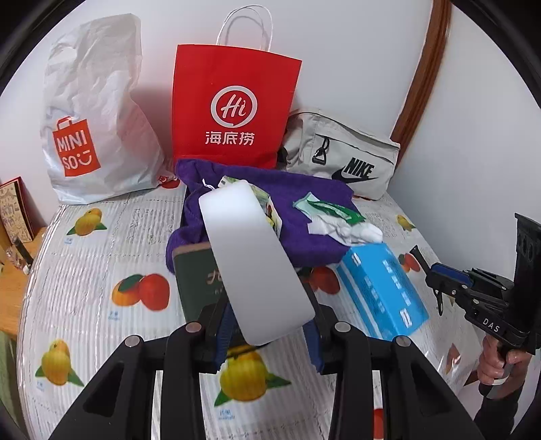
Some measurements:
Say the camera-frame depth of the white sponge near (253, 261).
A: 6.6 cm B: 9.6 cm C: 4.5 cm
B
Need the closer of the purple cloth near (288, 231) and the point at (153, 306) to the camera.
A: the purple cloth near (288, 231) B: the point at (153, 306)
B
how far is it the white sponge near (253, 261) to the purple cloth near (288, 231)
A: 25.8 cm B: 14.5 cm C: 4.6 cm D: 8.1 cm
A
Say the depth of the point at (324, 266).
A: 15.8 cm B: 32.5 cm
B
